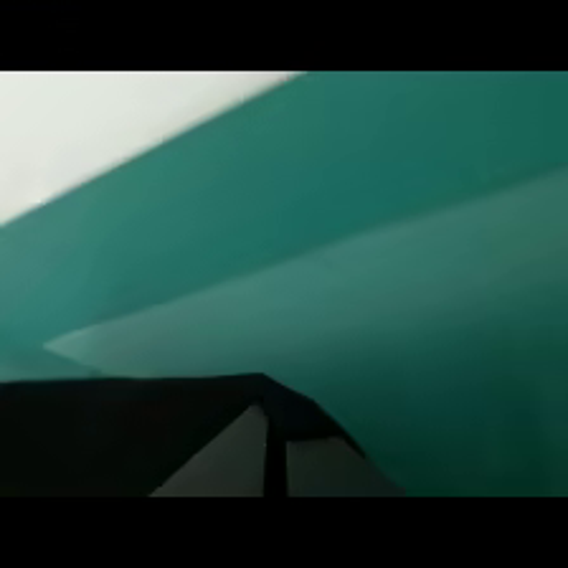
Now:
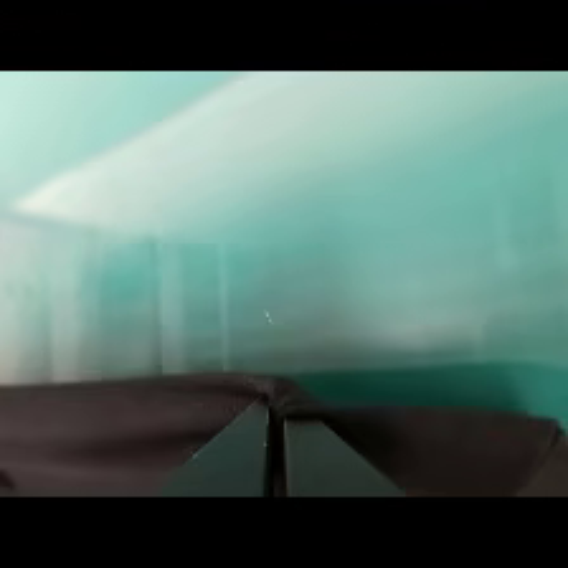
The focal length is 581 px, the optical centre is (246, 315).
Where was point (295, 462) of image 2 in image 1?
on the gripper
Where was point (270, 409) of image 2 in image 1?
on the gripper
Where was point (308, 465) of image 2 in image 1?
on the gripper
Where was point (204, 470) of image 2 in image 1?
on the gripper
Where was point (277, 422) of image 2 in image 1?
on the gripper
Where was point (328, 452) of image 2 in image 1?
on the gripper
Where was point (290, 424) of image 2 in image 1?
on the gripper
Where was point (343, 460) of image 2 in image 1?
on the gripper
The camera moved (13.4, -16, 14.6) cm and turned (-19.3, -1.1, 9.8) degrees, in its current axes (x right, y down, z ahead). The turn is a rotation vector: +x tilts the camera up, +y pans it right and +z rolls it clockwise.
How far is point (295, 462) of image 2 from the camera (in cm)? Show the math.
Same point in image 1: it moves with the camera, so can't triangulate
Depth by eye ≈ 12.1 cm
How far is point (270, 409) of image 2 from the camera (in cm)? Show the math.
Same point in image 1: it moves with the camera, so can't triangulate
Depth by eye ≈ 15.5 cm
